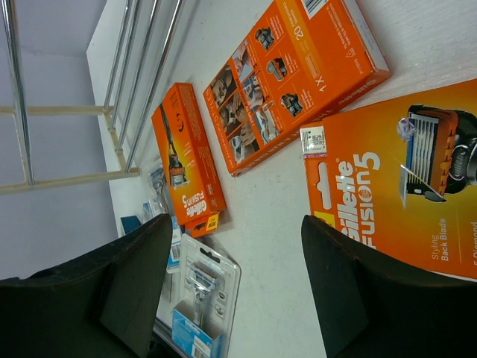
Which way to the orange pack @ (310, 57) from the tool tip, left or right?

Right.

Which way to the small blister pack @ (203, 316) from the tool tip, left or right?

Left.

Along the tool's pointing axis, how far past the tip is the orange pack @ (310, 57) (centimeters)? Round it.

12 centimeters.

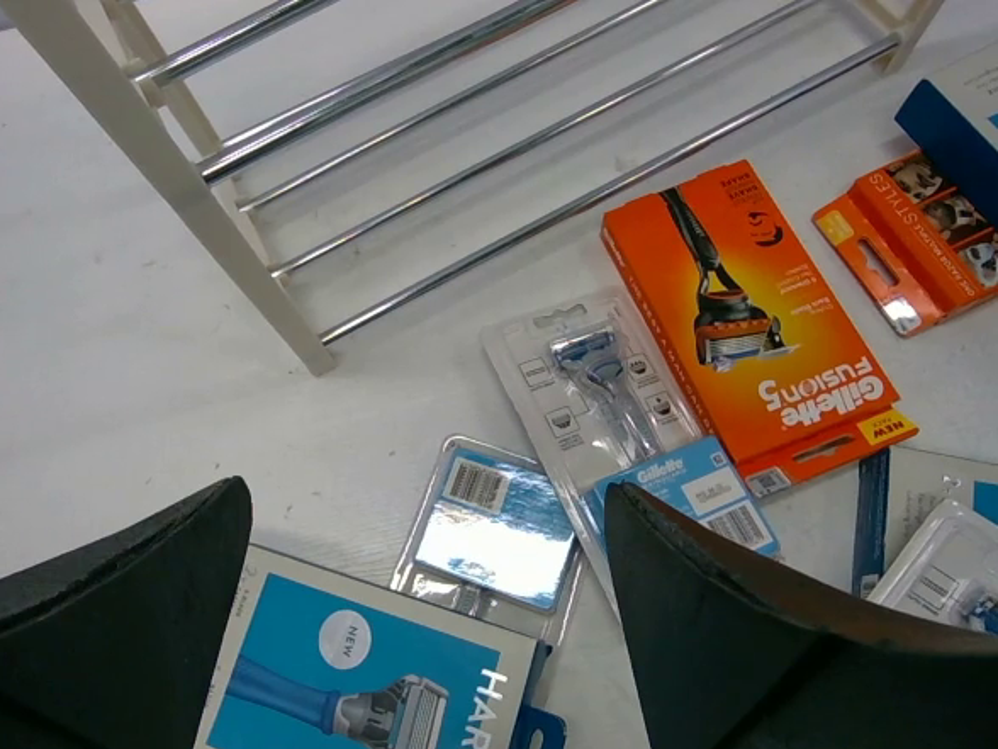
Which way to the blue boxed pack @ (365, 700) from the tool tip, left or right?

Left.

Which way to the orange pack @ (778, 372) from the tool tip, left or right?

Right.

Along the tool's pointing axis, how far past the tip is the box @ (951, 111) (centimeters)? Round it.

30 centimeters.

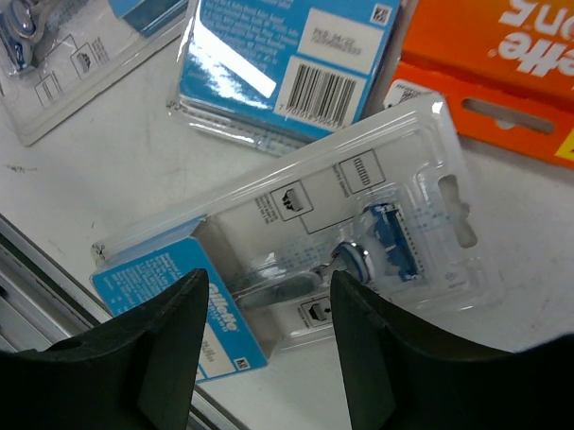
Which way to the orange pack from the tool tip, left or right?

Right.

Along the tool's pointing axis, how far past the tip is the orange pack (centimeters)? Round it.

6 centimeters.

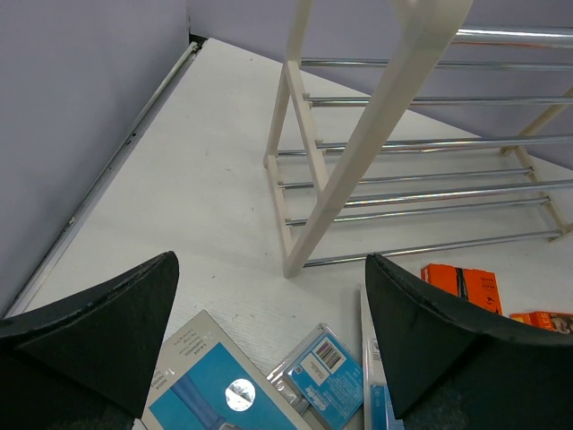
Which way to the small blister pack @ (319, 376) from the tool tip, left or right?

Right.

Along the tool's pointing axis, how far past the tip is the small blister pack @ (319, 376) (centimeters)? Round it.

3 centimeters.

